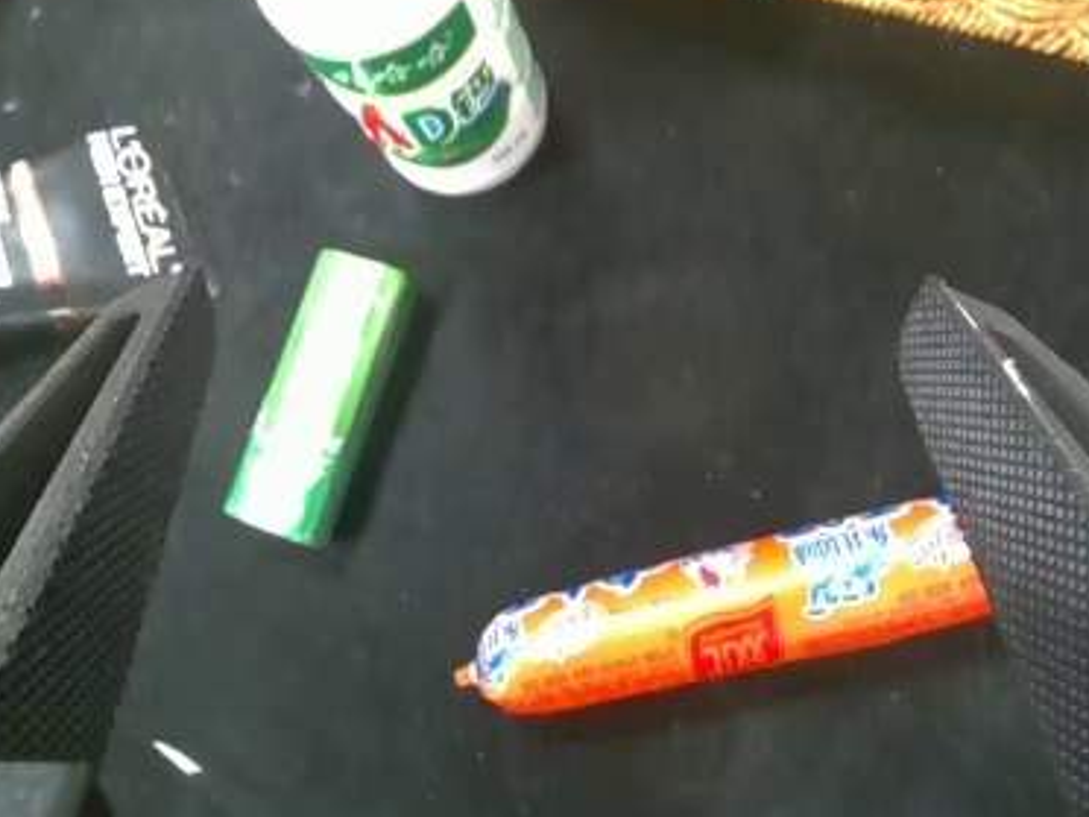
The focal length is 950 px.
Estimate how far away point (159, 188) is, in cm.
31.8
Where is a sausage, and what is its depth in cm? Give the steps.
Location: (727, 613)
Edges: (702, 555), (731, 674)
Apparent size = √((731 - 702)² + (674 - 555)²) = 122 px
True size ≈ 2.9 cm
Depth = focal length · true size / apparent size = 950 · 2.9 / 122 = 22.6 cm
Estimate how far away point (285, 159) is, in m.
0.311
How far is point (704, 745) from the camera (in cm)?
24.5
